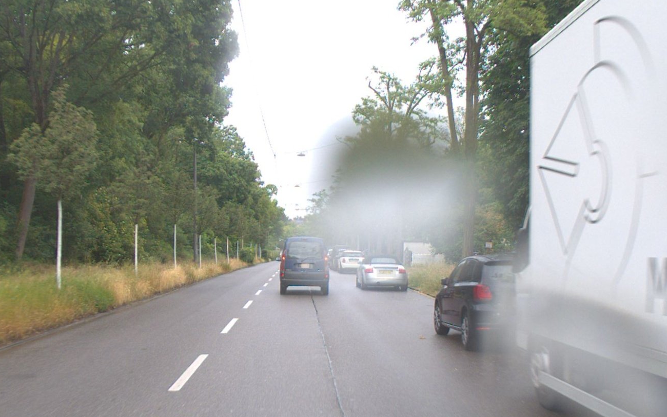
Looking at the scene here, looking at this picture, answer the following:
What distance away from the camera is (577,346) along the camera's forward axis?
6871 millimetres

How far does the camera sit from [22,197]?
42946mm

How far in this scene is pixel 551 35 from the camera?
738 cm

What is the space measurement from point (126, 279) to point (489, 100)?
54.9ft

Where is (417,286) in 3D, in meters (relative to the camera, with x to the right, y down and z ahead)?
(3.23, 2.87, 31.79)

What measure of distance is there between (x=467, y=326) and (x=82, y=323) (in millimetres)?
8955

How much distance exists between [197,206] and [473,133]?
21178 millimetres

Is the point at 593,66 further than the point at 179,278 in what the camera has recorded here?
No

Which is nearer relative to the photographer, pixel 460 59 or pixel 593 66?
pixel 593 66

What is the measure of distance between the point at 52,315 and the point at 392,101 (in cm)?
3765

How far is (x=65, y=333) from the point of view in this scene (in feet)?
49.5

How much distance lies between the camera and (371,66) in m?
52.6

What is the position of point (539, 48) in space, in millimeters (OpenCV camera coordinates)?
(1875, -1382, 7680)

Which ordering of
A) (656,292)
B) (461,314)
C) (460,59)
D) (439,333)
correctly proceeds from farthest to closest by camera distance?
(460,59) → (439,333) → (461,314) → (656,292)

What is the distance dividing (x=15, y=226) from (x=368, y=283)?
59.7 ft

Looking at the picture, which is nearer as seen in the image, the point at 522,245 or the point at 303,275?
the point at 522,245

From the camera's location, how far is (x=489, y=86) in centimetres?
3270

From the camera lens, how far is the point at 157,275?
29.8 meters

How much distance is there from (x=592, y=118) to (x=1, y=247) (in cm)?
3341

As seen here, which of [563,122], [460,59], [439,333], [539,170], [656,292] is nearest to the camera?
[656,292]

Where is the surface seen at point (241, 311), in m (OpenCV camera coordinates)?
(-2.20, 2.33, 19.63)

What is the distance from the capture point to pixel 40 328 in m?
14.8

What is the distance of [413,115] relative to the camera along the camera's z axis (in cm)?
5146
